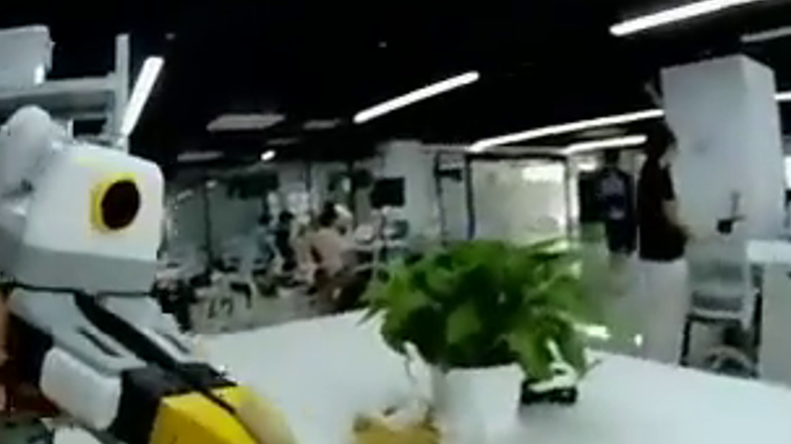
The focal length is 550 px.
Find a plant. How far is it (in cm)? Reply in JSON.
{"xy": [481, 304], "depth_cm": 77.9}
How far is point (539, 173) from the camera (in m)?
5.255
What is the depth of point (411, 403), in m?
0.844
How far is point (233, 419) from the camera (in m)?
0.186
